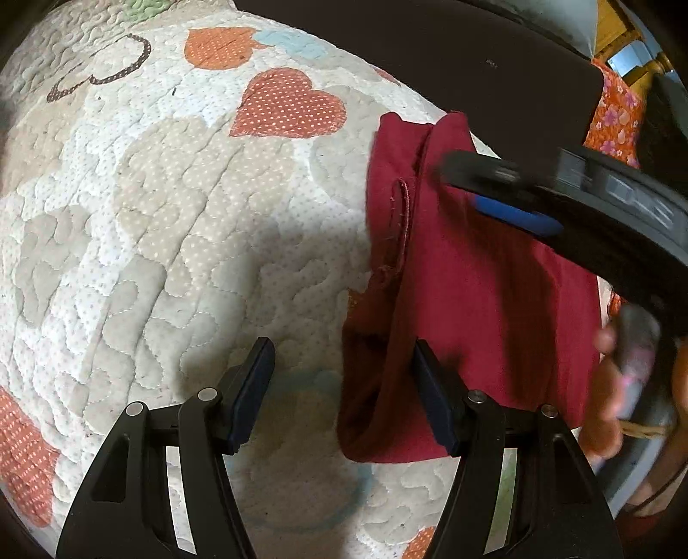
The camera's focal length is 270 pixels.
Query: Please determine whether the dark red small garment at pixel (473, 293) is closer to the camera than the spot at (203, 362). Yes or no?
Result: No
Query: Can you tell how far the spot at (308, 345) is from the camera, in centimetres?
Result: Roughly 13.4 cm
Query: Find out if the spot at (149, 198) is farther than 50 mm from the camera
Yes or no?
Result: Yes
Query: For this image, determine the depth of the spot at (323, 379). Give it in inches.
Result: Roughly 5.2 in
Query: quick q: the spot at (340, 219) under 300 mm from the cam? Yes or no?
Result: Yes
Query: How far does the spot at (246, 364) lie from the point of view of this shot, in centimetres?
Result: Roughly 9.3 cm
